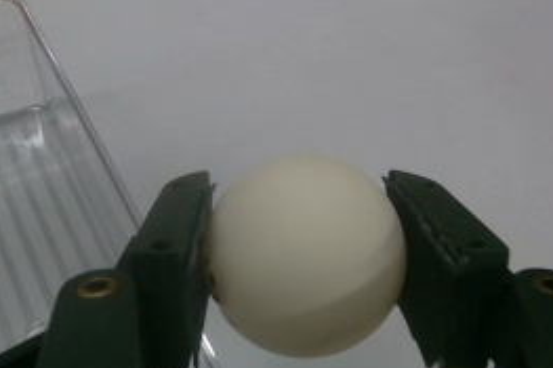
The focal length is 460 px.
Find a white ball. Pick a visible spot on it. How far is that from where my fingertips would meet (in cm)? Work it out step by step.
Where the fingertips would meet: pixel (293, 211), depth ≈ 11.4 cm
White ball: pixel (305, 249), depth ≈ 7.9 cm
Ahead = object depth − fingertip depth = 7.9 − 11.4 = -3.5 cm
Right of the fingertips ≈ -0.1 cm
Down from the fingertips ≈ 0.4 cm
Straight-line distance = √(ahead² + right² + down²) = √((-3.5)² + (-0.1)² + 0.4²) = 3.5 cm
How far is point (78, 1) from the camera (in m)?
0.31
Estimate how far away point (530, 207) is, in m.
0.29
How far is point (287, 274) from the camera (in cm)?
8.0
